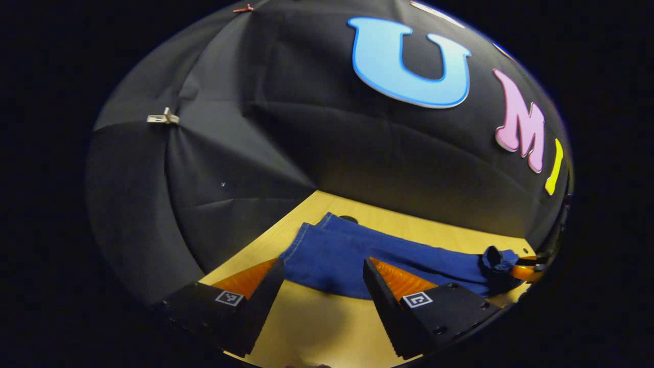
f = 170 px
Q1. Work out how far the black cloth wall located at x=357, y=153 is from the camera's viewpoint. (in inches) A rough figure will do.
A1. 16 inches.

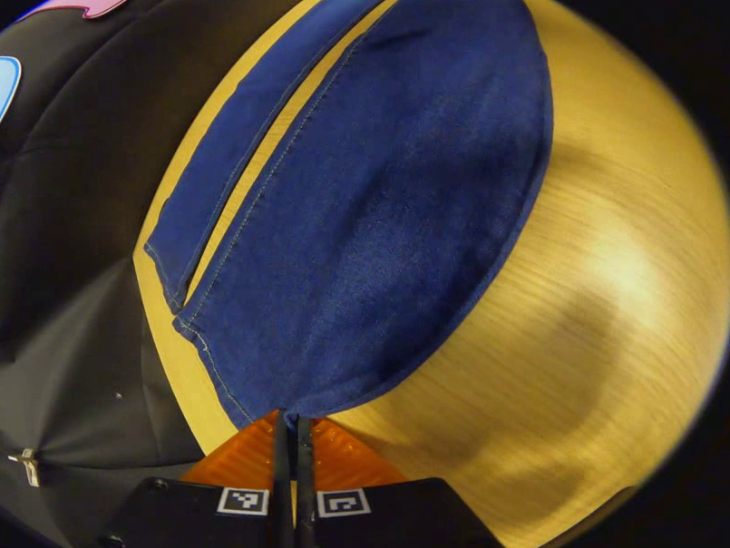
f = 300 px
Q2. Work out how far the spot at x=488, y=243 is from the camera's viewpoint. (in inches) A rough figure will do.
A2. 4 inches.

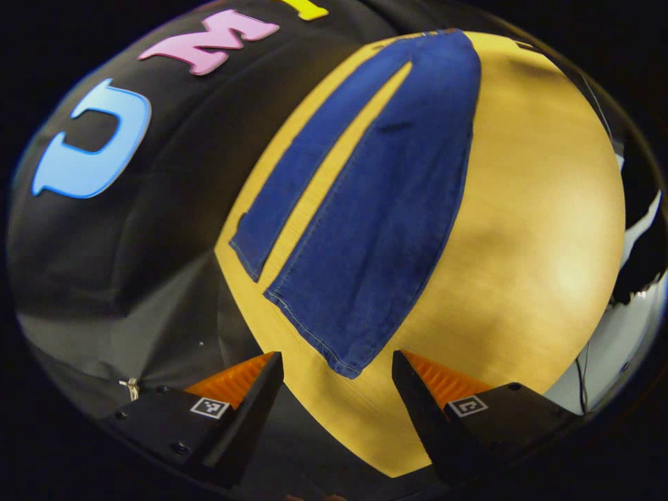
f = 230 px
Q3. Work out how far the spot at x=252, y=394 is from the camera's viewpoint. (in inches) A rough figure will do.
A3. 3 inches.

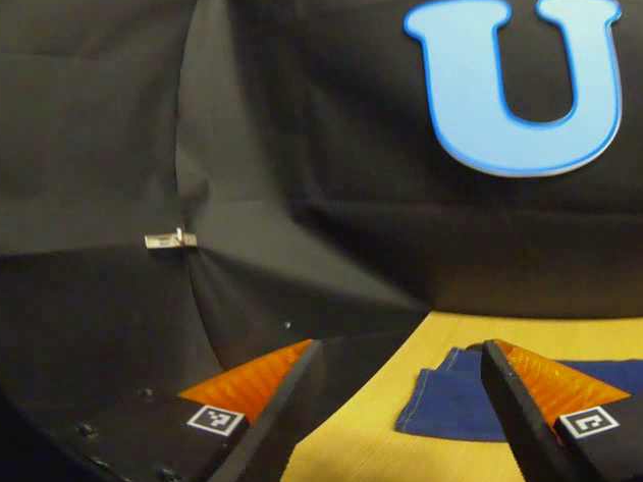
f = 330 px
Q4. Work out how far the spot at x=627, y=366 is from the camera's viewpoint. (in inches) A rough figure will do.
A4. 13 inches.

